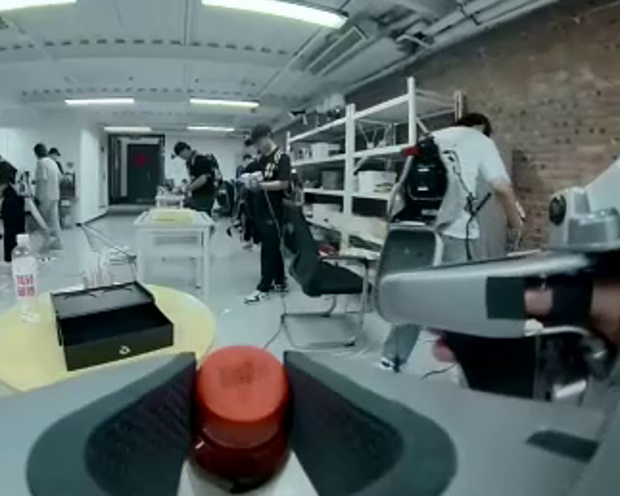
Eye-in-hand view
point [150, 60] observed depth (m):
3.1
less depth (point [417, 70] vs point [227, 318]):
point [227, 318]
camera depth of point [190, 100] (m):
4.2
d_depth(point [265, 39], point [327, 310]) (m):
0.5
